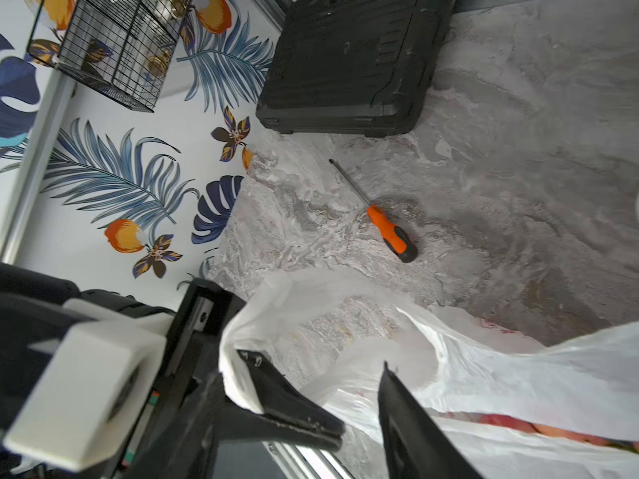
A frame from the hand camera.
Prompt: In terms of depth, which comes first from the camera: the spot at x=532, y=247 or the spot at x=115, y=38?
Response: The spot at x=532, y=247.

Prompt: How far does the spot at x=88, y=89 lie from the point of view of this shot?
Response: 46.6 cm.

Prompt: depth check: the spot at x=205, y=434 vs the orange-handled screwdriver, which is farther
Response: The orange-handled screwdriver.

